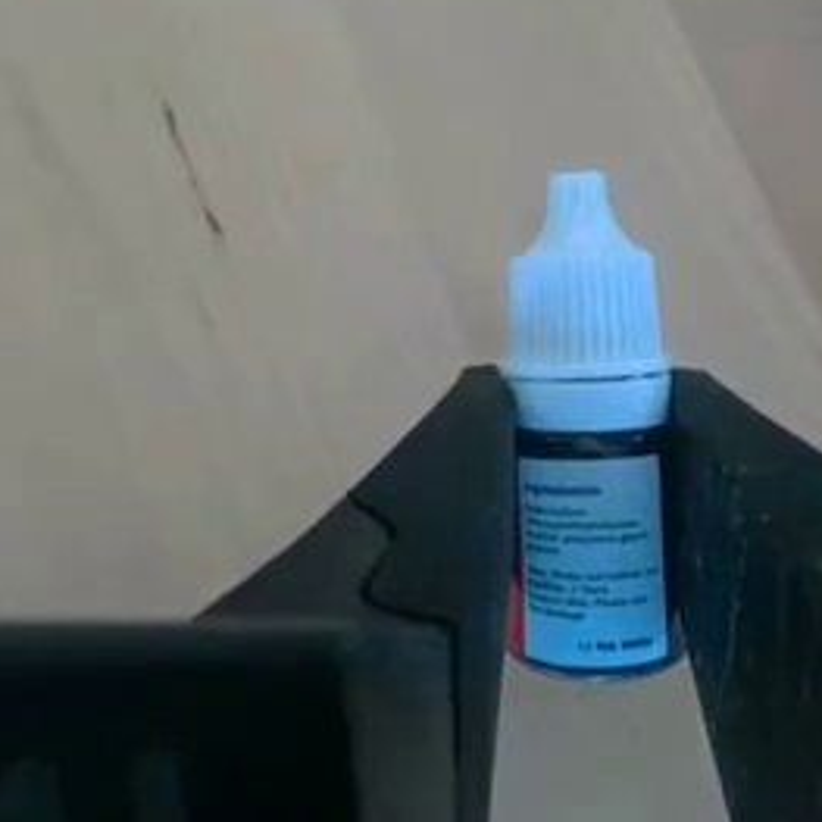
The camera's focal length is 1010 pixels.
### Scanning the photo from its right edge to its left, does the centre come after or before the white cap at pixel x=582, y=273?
After

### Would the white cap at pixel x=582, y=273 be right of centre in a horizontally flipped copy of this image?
No

